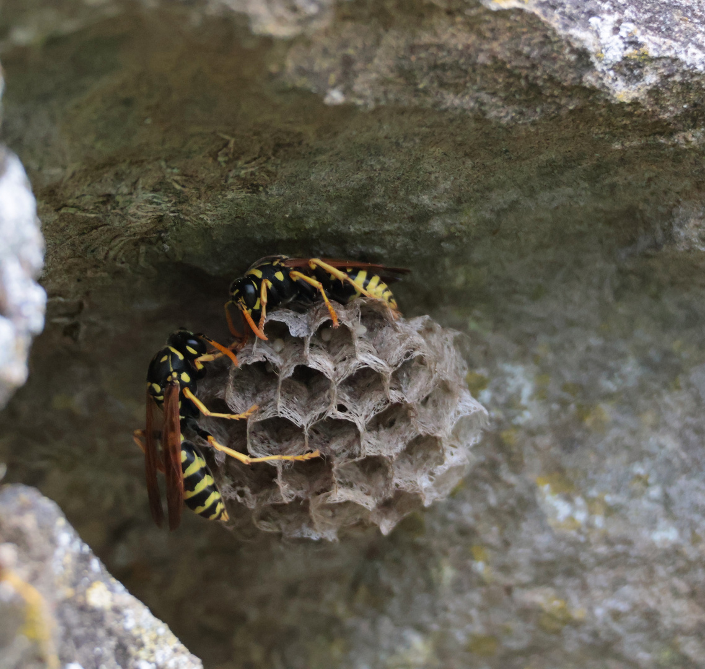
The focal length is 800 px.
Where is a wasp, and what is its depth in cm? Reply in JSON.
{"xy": [183, 419], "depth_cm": 6.3}
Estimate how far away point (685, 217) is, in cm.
6.1
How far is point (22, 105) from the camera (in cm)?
4.4
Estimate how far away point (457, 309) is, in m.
0.068
